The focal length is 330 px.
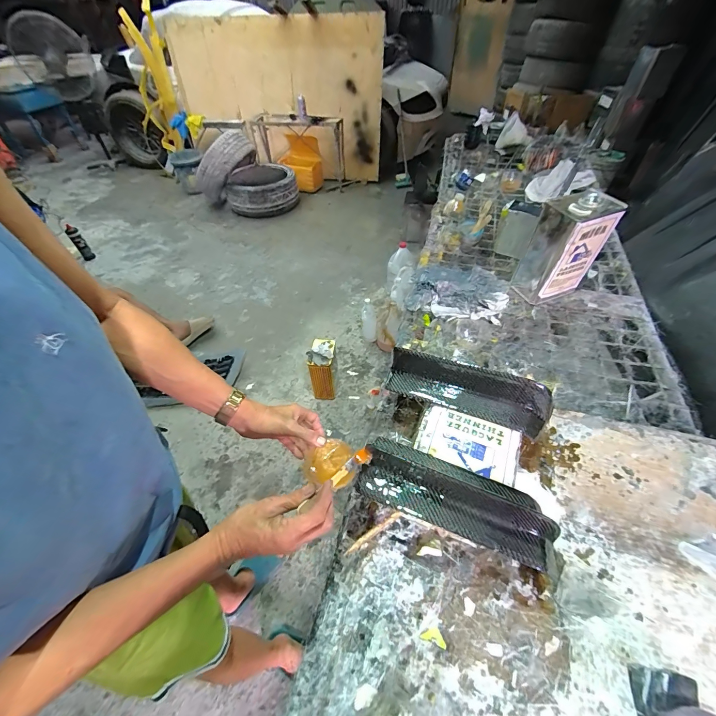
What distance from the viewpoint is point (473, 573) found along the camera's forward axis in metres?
0.494

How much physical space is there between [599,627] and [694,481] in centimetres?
31.4

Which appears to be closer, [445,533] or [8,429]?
[8,429]

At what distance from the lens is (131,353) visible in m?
0.413

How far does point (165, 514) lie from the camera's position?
0.444 metres

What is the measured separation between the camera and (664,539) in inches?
20.11

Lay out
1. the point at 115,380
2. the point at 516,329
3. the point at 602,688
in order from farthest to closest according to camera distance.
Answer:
the point at 516,329 > the point at 602,688 > the point at 115,380

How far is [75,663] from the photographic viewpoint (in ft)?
0.916

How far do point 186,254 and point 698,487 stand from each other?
2.840 m

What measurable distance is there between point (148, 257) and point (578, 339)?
2686 millimetres

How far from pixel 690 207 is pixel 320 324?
6.041 feet

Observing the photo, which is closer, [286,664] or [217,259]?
[286,664]

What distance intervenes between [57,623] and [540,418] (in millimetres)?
630

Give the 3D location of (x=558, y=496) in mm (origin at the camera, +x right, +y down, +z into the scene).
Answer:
(346, 239, 570)

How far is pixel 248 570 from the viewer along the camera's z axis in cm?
102.8

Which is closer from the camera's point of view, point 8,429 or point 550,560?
point 8,429

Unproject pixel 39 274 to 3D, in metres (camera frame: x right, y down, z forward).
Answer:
(-0.245, -0.065, 0.255)

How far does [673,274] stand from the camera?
151.4 cm

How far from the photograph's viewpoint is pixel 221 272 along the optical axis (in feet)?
7.612

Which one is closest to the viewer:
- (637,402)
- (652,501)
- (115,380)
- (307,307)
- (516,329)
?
(115,380)

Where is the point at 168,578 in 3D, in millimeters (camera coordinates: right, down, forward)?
(-191, 223, 334)

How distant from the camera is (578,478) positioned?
0.584m

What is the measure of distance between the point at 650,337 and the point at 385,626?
85.9cm
